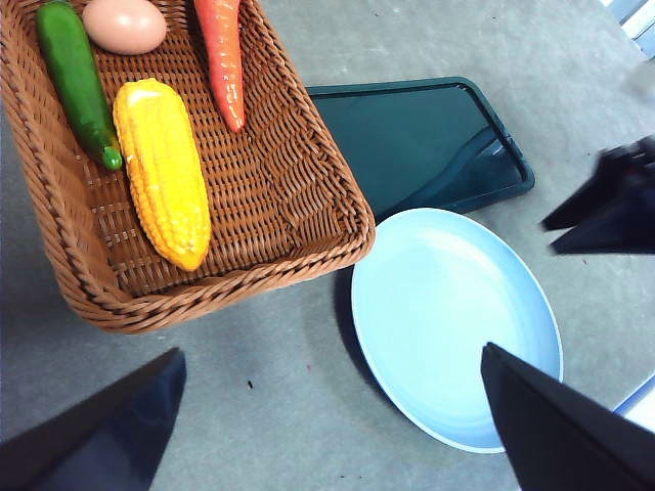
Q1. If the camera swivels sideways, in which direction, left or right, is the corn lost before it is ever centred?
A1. right

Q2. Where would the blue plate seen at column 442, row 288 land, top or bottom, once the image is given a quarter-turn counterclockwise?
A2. top

